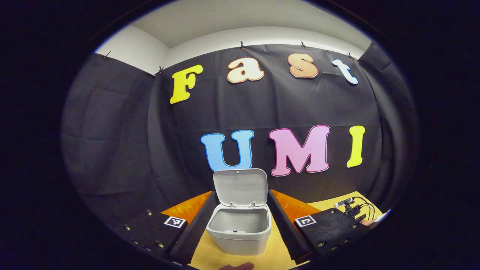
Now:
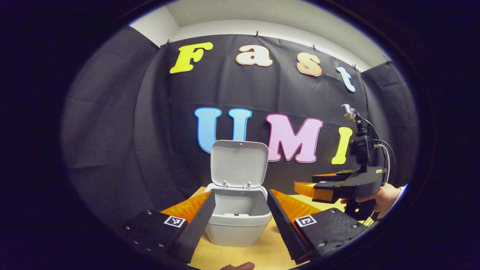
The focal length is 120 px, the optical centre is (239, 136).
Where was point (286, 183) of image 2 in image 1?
[301, 193]
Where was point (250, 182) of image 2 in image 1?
[255, 201]
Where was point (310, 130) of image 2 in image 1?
[317, 139]
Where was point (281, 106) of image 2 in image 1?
[282, 120]
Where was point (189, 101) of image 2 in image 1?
[194, 129]
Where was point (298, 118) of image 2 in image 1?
[302, 128]
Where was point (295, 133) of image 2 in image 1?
[302, 145]
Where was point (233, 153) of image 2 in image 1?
[234, 179]
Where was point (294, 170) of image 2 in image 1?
[307, 180]
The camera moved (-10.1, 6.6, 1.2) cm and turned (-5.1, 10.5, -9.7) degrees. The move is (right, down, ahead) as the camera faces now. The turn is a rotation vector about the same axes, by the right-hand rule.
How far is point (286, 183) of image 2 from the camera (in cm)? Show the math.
Same point in image 1: (301, 193)
Lens distortion: too large to triangulate
Depth by eye ≈ 70.7 cm
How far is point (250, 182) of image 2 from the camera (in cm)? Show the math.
Same point in image 1: (255, 201)
Lens distortion: too large to triangulate
Depth by eye ≈ 41.6 cm
